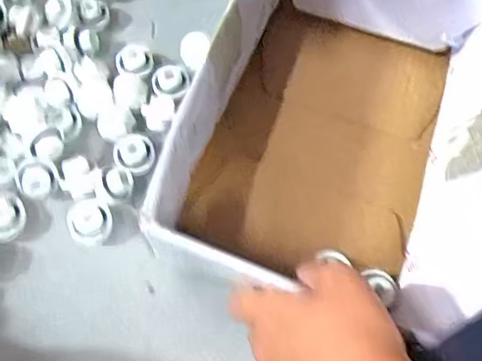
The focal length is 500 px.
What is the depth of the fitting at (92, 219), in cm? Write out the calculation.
Edges: (89, 198), (89, 246)
Real size ≈ 3.8 cm
Apparent size = 246 − 198 = 48 px
Depth = focal length × real size ÷ apparent size = 500 × 3.8 ÷ 48 = 39.6 cm
